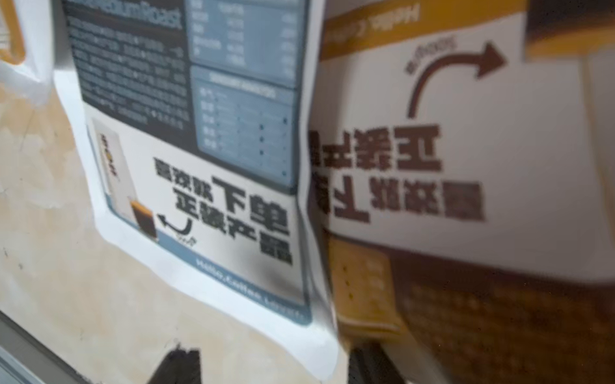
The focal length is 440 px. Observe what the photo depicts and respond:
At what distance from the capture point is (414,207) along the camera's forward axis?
79mm

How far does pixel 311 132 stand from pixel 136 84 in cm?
4.3

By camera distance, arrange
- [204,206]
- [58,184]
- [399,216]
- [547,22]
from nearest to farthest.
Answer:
[547,22] → [399,216] → [204,206] → [58,184]

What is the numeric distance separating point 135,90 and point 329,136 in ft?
0.158

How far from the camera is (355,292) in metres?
0.093

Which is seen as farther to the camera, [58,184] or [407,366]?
[58,184]

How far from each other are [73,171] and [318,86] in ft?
0.378

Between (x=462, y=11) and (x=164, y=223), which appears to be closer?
(x=462, y=11)

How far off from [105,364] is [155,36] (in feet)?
0.545

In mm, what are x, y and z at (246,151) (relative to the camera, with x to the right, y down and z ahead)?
(-13, -8, 88)

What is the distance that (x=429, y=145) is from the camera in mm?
73

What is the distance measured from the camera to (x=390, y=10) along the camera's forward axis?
0.068 meters

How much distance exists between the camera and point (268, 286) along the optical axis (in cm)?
11.2

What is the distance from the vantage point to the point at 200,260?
123 millimetres

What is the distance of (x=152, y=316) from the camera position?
16.9 centimetres

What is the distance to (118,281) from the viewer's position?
0.169m

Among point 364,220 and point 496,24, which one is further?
point 364,220

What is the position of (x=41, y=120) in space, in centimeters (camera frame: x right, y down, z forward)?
(-9.7, -2.4, 14.9)

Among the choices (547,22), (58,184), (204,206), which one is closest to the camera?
(547,22)

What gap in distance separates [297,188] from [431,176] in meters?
0.026

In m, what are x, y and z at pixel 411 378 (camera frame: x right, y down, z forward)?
(0.020, 0.034, 0.094)

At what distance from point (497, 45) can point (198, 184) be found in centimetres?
6.9

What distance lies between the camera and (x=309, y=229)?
0.092 metres
